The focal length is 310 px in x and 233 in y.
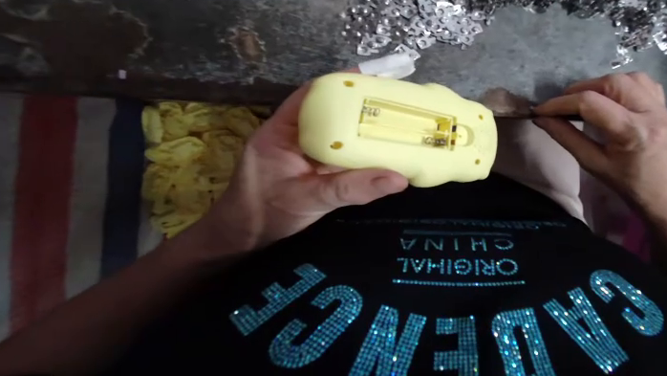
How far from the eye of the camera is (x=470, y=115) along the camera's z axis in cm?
16.1

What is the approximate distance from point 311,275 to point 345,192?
0.06 meters

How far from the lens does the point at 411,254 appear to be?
0.17 metres

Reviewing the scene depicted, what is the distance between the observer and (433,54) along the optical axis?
0.633 ft

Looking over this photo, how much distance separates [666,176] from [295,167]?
0.713ft

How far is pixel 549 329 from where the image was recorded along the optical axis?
13.0 centimetres

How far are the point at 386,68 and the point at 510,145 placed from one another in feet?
0.71

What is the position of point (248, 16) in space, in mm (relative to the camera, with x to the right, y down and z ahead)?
(-58, -149, 218)

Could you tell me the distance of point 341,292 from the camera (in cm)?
16.4

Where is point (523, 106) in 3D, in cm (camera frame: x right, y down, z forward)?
(13.1, -7.5, 19.0)

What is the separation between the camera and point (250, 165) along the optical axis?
0.583 feet

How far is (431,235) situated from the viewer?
0.18 meters

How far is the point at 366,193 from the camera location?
5.71 inches

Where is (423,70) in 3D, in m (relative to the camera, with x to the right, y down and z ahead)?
(0.055, -0.106, 0.199)

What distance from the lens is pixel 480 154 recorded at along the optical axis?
16.4cm
